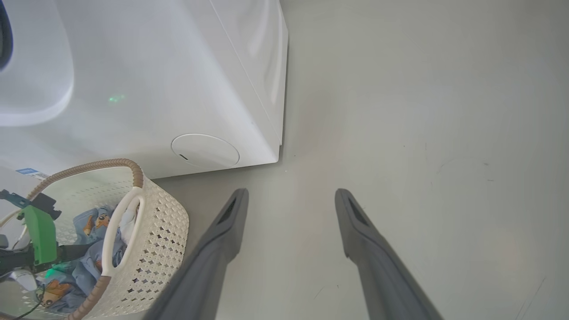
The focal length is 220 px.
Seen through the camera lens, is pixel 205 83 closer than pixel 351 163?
Yes

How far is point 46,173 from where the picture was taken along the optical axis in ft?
1.434

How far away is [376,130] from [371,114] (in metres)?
0.040

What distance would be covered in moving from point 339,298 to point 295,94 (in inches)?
15.15

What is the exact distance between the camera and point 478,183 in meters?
0.285

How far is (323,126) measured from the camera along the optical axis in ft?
1.364

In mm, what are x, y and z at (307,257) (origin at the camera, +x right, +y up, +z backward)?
(33, -134, -300)

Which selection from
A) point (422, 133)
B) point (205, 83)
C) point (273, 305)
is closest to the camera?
point (205, 83)

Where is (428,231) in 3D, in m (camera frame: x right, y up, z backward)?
(0.183, -0.091, -0.274)

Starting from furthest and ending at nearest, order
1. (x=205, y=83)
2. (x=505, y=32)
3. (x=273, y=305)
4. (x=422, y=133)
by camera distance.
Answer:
(x=505, y=32) → (x=422, y=133) → (x=273, y=305) → (x=205, y=83)

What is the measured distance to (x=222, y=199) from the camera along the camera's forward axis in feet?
1.295

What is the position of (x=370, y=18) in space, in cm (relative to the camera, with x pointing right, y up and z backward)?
(22.8, 37.0, -56.9)

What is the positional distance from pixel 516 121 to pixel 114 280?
572 millimetres

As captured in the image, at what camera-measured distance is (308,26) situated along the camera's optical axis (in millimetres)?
639

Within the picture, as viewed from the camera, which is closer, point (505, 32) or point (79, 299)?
point (79, 299)

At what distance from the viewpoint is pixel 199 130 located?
30.4 cm

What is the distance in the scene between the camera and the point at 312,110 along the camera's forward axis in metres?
0.447

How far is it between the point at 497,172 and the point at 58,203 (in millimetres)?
711

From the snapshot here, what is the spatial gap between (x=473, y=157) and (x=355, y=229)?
332mm

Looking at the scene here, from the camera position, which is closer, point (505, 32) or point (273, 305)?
point (273, 305)

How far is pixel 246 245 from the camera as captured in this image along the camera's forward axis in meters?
0.336

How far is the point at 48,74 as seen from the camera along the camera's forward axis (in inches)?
9.77

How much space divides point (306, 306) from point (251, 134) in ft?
0.760
